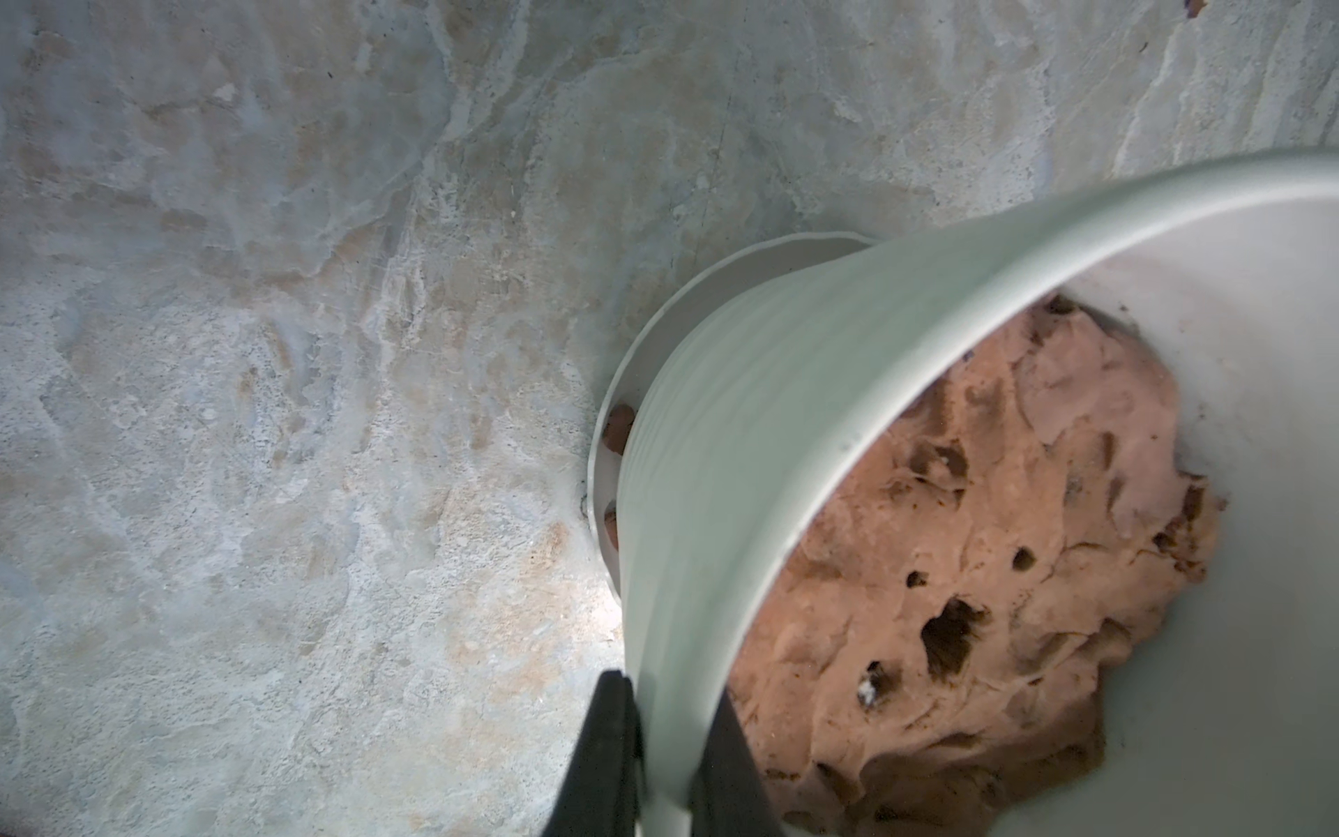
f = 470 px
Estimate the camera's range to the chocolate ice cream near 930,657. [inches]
Looks like 5.3 inches.
